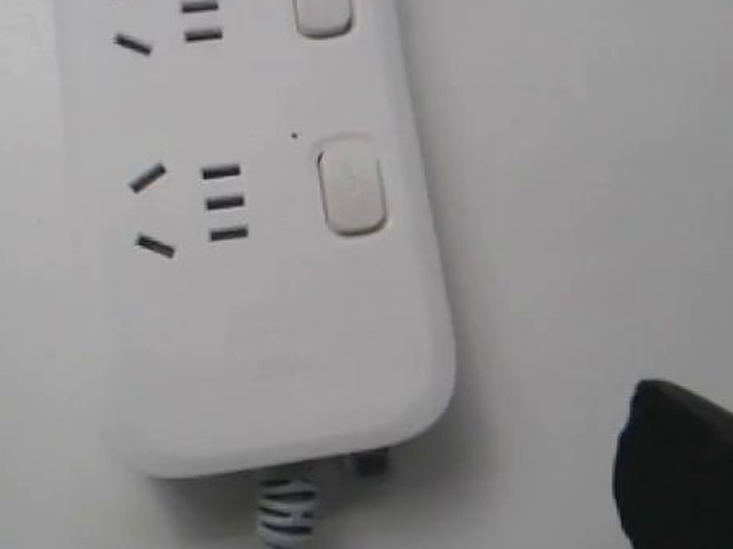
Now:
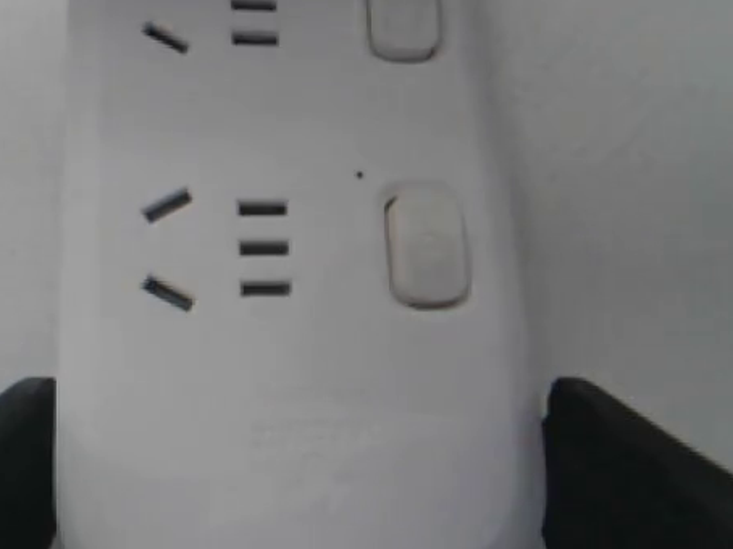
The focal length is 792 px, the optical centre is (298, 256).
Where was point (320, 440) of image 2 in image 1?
[278, 341]
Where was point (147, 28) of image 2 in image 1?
[118, 38]
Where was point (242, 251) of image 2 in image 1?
[209, 206]
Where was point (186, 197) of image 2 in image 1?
[161, 170]
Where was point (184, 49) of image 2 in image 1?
[149, 51]
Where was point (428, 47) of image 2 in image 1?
[343, 23]
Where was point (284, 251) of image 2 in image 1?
[241, 203]
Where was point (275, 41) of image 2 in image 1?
[220, 35]
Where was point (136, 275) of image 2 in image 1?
[129, 234]
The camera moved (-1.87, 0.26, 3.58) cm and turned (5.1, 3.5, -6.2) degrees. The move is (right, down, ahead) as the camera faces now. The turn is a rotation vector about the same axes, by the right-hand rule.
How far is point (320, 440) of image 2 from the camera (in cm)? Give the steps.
Same point in image 1: (278, 341)
Lens distortion: small
Without the rotation = (278, 341) rotated by (-5.1, -3.5, 6.2) degrees = (216, 408)
Parallax in x = 216 − 320 = -104 px
Pixels from centre = 216 − 298 = -82 px
Depth = (focal length × move right − pixels from centre × move ahead) / parallax = (792 × (-1.87) − (-82) × 3.58) / (-104) = (-1481.04 − (-293.56)) / (-104) = -1187.48 / (-104) = 11.4 cm
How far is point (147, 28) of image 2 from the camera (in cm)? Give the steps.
Same point in image 1: (118, 38)
Lens distortion: small
Without the rotation = (118, 38) rotated by (-5.1, -3.5, 6.2) degrees = (92, 89)
Parallax in y = 89 − 28 = 61 px
Pixels from centre = 89 − 256 = -167 px
Depth = (focal length × move down − pixels from centre × move ahead) / parallax = (792 × 0.26 − (-167) × 3.58) / 61 = (205.92 − (-597.86)) / 61 = 803.78 / 61 = 13.2 cm
